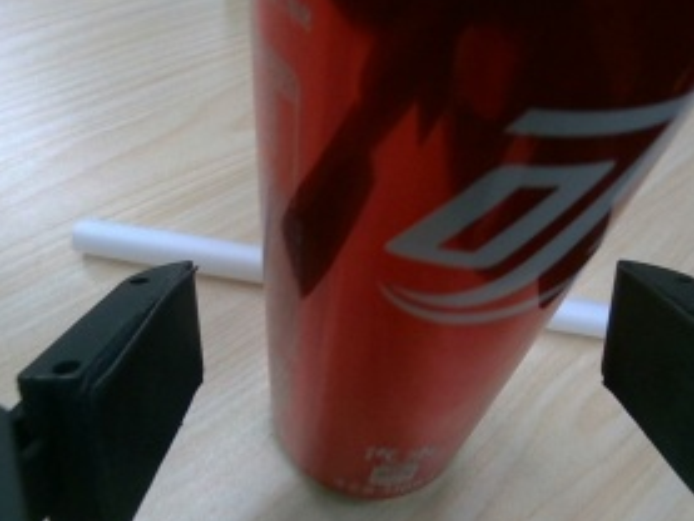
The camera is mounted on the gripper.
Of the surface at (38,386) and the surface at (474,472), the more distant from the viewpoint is the surface at (474,472).
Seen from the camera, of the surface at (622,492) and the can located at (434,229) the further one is the surface at (622,492).
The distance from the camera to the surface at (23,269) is 0.184 meters.
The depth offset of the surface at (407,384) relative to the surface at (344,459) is -0.031 meters.
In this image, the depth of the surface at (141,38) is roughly 0.277 meters.
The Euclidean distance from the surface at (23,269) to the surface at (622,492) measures 0.200 meters.
